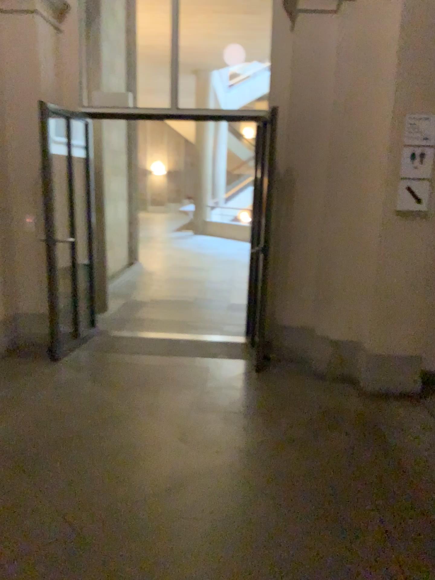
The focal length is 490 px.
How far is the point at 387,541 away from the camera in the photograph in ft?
7.10

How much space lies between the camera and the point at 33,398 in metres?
3.45

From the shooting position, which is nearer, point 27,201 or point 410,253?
point 410,253

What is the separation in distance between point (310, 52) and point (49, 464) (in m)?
3.46

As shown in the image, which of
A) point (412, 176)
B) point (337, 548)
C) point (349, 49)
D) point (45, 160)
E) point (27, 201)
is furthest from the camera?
point (27, 201)

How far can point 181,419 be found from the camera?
3213 millimetres

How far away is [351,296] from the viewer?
12.7ft

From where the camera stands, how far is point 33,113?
4.12 m

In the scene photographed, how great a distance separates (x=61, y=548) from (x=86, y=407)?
1331mm

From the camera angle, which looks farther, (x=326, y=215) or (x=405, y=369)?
(x=326, y=215)

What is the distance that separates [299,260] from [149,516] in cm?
247

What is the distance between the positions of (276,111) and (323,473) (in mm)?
2814

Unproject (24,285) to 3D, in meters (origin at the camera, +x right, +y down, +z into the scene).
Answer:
(-1.72, -0.02, 4.33)

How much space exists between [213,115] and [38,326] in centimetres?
250

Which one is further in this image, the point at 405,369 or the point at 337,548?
the point at 405,369

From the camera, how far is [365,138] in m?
3.60

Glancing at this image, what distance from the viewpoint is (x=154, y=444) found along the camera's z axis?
2.90 metres

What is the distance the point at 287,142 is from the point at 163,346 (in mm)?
2137

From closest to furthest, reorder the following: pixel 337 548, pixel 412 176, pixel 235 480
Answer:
pixel 337 548 < pixel 235 480 < pixel 412 176

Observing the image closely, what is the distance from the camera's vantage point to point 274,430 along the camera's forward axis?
3098mm

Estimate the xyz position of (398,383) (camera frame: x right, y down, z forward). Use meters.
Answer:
(1.34, 0.70, 3.63)

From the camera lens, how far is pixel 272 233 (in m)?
4.21

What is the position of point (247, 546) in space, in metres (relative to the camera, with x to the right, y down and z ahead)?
(0.12, 1.11, 2.10)
